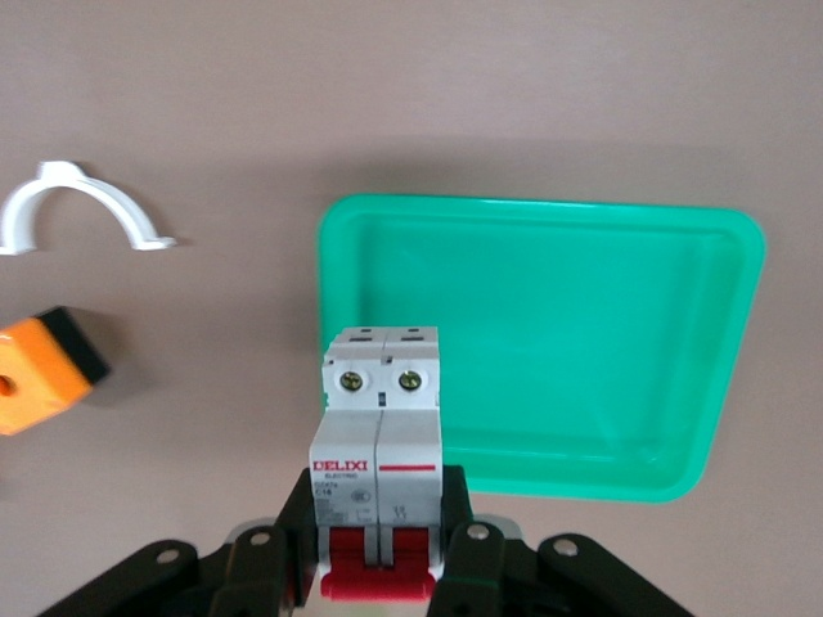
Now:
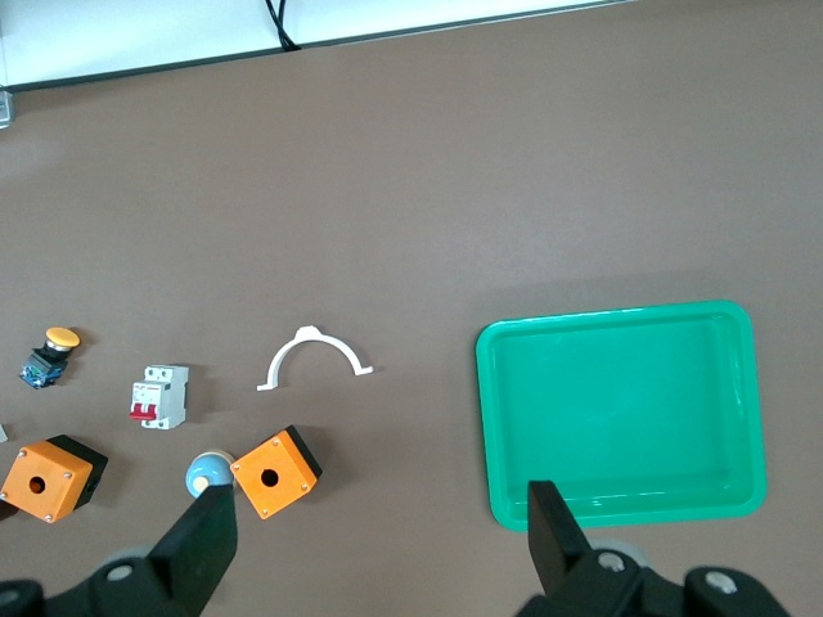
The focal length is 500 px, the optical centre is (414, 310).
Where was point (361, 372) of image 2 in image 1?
[152, 244]
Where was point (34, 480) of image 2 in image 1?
out of view
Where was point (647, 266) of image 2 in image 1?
[627, 131]
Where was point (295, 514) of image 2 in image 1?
[81, 417]
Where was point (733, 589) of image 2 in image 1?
on the gripper
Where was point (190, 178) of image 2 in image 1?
out of view
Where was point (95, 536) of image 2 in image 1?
out of view
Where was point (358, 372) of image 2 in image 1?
[146, 244]
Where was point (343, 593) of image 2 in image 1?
[152, 508]
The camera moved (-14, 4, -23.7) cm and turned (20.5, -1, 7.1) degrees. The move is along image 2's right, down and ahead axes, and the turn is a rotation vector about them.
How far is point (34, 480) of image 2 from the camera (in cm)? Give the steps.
In image 1: out of view, so can't triangulate
Depth by eye: about 61.8 cm
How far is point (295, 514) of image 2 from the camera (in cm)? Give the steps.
In image 1: (81, 417)
Lens distortion: small
With the camera's turn undone = (81, 417) rotated by (-20.5, 1, -7.1) degrees = (66, 677)
Shift in x = 66 - 295 = -229 px
Pixels from centre = 66 - 414 = -348 px
Depth = (focal length * move right - pixels from centre * move ahead) / shift = (500 * (-14) - (-348) * (-23.7)) / (-229) = (-7000 - 8247.6) / (-229) = -15247.6 / (-229) = 66.6 cm
